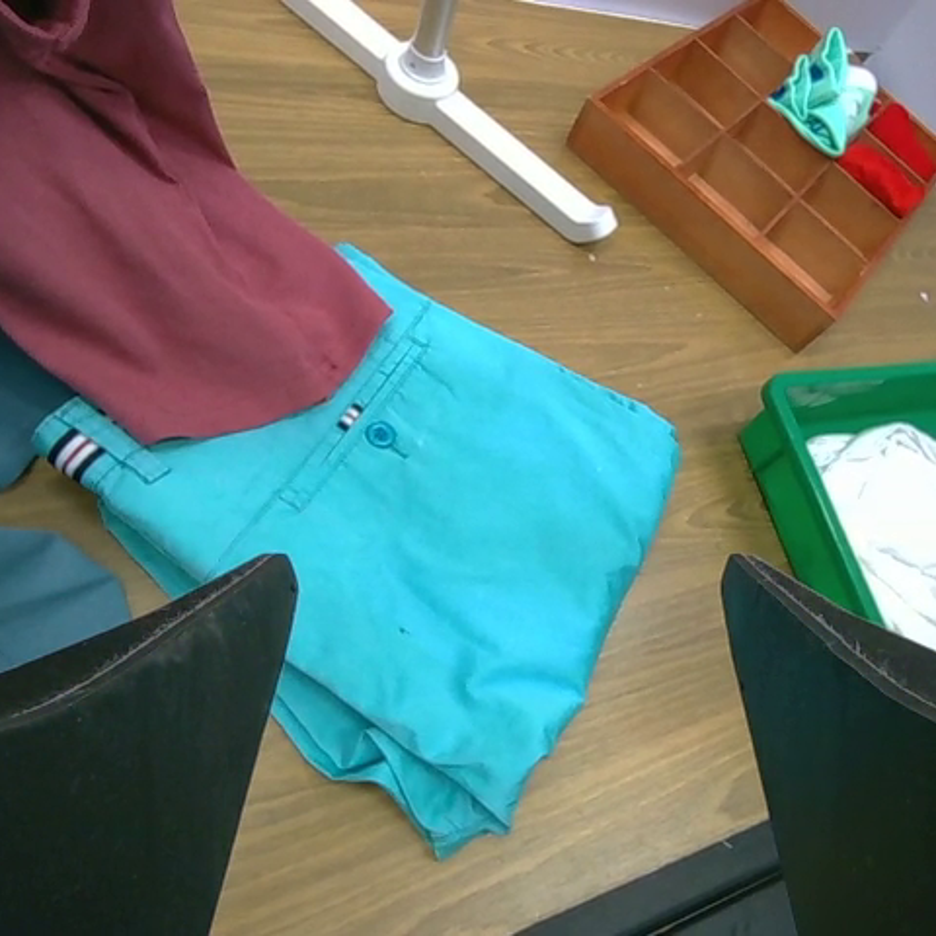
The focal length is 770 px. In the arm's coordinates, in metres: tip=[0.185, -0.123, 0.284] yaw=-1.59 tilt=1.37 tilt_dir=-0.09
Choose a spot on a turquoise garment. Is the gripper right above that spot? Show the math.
Turquoise garment: pixel (463, 507)
Spot straight below the gripper: (333, 754)
Error right in the picture ≈ 0.054 m
Error up in the picture ≈ 0.133 m
Picture right, in the arm's axes = (cos(yaw), sin(yaw)) = (cos(-1.59), sin(-1.59)) = (-0.019, -1.000)
Picture up, in the arm's axes = (-sin(yaw), cos(yaw)) = (1.000, -0.019)
Move = error right × picture right + error up × picture up = 0.054 × (-0.019, -1.000) + 0.133 × (1.000, -0.019) = (0.132, -0.057) m
New position = tip + move = (0.185, -0.123) + (0.132, -0.057) = (0.317, -0.180) m
Distance to move = √(0.132² + (-0.057)²) = 0.144 m
Lined up (within 0.02 m)? 0.144 ≥ 0.02, so no
